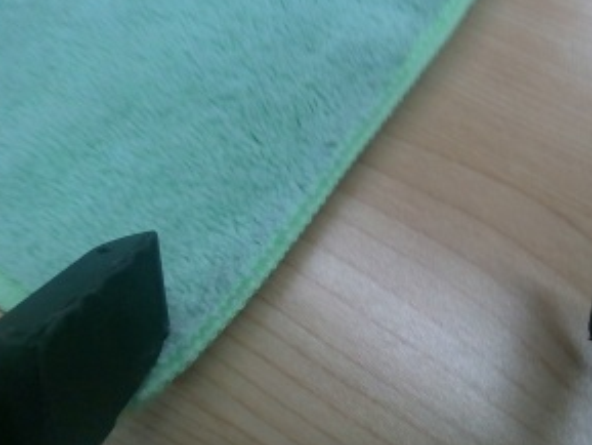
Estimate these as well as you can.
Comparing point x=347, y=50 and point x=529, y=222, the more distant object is point x=347, y=50.
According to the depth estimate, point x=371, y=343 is 0.102 metres from the camera.
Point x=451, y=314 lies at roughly 0.103 metres from the camera.
